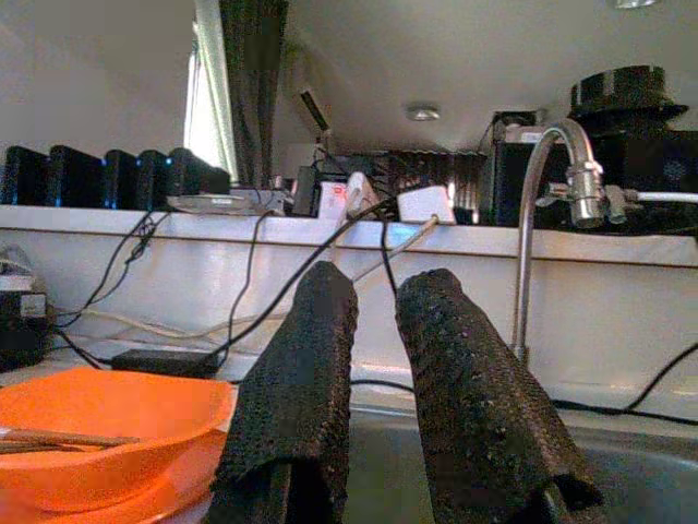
Looking through the camera, the tap located at (587, 201) is about 34 centimeters away.
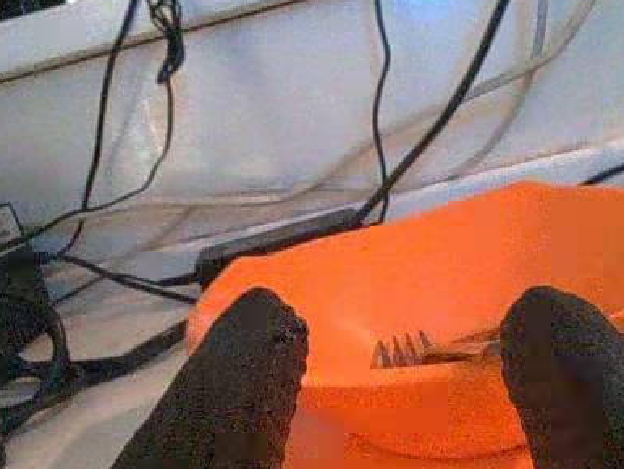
Looking through the camera, the point at (333, 112) is about 52 centimeters away.
